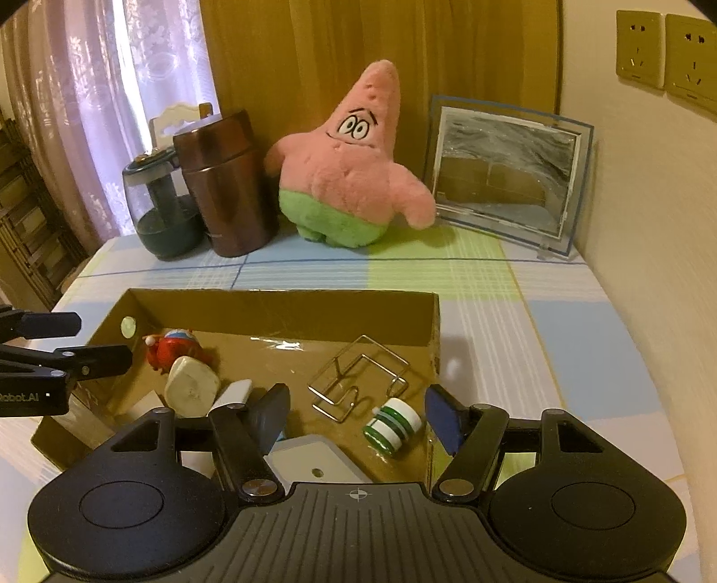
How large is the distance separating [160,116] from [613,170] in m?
1.35

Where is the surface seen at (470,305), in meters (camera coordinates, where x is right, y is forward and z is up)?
(0.115, 0.331, 0.005)

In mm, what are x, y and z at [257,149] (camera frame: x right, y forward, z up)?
(-133, 397, 214)

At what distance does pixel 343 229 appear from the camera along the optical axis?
38.6cm

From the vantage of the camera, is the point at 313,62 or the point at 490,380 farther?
the point at 313,62

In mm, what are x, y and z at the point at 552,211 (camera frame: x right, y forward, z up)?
(238, 351, 122)

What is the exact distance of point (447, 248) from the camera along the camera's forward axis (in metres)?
0.40

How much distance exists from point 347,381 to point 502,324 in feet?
0.52

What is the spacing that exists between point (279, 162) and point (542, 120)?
34.4 cm

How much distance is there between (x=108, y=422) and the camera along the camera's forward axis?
8.68 inches

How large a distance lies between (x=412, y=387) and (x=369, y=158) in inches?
9.90

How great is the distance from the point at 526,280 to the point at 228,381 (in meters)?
0.33

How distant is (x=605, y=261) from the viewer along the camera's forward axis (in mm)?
323

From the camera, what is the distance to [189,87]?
1004 mm

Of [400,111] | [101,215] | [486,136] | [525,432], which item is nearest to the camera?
[525,432]

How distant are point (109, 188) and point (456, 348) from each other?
71.18 inches

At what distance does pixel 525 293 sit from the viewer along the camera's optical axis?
13.21 inches

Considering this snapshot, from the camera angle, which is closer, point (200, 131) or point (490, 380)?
point (490, 380)

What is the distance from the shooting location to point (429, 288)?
356 mm

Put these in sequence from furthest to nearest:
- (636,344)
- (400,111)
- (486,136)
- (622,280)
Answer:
(400,111)
(486,136)
(622,280)
(636,344)

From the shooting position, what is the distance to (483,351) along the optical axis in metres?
0.29

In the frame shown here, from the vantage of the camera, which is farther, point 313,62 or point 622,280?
point 313,62

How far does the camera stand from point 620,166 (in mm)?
261
